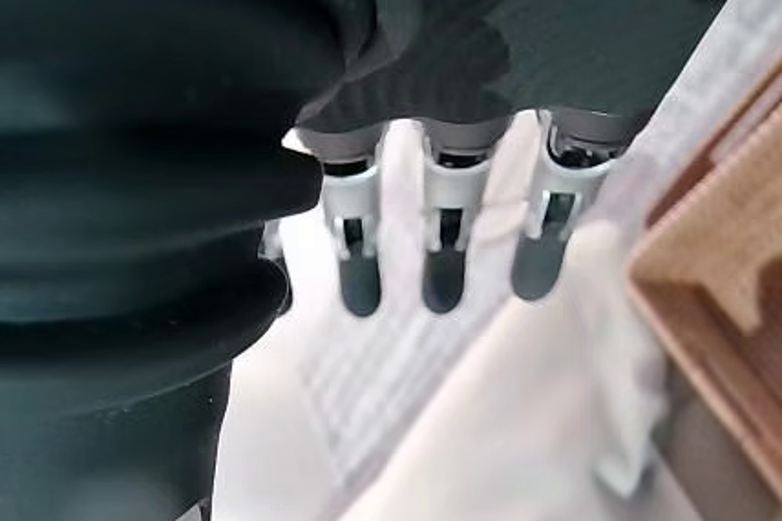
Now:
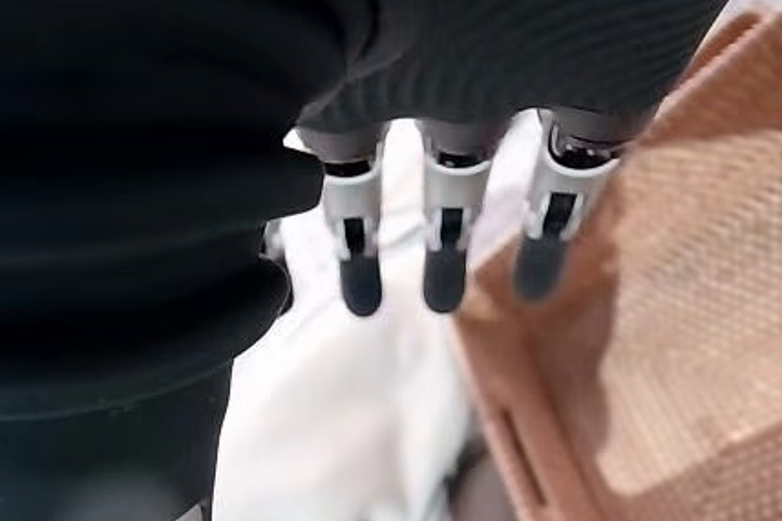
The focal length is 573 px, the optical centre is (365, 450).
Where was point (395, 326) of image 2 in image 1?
[576, 299]
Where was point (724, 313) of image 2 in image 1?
out of view
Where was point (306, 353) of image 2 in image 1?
[505, 341]
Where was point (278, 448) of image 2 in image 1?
[505, 423]
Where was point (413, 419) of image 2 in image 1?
[616, 380]
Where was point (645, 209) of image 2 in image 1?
out of view
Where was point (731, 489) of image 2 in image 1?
out of view
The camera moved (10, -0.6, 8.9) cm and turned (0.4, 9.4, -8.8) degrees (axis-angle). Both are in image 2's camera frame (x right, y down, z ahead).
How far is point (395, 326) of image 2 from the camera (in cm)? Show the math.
Same point in image 1: (576, 299)
Lens distortion: small
Corrected for the turn = (576, 299) rotated by (-0.4, -9.4, 8.8) degrees = (493, 336)
Shift in x = 493 − 395 = 98 px
Pixels from centre = 493 − 365 = 128 px
Depth = (focal length × move right − pixels from centre × move ahead) / shift = (573 × 10 − 128 × 8.9) / 98 = (5730 − 1139.2) / 98 = 4590.8 / 98 = 46.8 cm
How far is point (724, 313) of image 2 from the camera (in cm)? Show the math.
Same point in image 1: out of view, so can't triangulate
Depth ≈ 40.7 cm
